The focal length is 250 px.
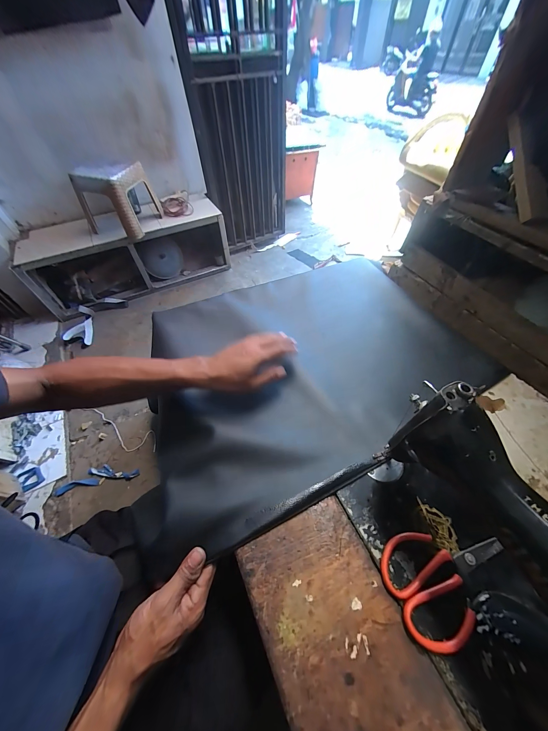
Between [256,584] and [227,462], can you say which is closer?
[256,584]

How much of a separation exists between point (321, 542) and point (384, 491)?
4.44 inches

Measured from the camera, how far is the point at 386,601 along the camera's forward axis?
28.3 cm

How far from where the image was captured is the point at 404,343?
53.9 cm

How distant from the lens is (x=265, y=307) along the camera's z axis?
0.571 m

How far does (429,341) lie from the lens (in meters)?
0.537

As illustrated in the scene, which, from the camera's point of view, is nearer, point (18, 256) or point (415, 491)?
point (415, 491)

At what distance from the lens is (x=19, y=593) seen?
0.215 meters

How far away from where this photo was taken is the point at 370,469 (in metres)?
0.366

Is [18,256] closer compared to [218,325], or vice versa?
[218,325]

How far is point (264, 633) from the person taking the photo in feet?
0.871

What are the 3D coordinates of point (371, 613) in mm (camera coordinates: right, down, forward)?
(109, 279, 277)

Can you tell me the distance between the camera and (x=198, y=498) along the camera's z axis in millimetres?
347

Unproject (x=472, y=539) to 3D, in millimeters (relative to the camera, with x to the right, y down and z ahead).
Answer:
(253, 221, 313)

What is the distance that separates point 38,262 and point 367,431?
1.684 metres

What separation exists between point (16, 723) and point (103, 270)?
1.756 metres

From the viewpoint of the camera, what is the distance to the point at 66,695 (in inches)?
9.11

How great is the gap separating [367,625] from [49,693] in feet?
1.001

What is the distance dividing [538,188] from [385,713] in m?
0.841

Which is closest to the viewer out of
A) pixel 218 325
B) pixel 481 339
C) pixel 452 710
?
pixel 452 710

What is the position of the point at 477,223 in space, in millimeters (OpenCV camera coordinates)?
(464, -324, 559)

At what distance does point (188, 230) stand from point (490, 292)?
1.556 metres

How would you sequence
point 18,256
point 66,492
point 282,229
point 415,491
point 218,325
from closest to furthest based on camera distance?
1. point 415,491
2. point 218,325
3. point 66,492
4. point 18,256
5. point 282,229
